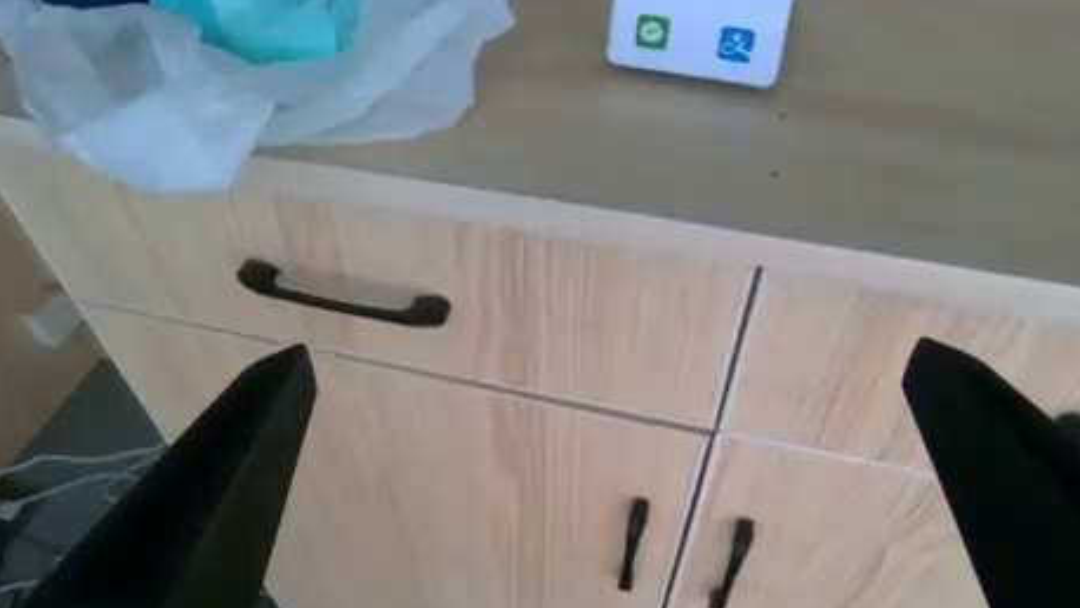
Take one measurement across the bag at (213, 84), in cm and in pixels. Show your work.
True span ≈ 18.4 cm
Edges: (20, 84), (472, 84)
Apparent span = 472 − 20 = 452 px
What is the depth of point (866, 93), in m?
0.436
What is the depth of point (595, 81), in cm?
43.2
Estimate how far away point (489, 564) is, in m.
0.694
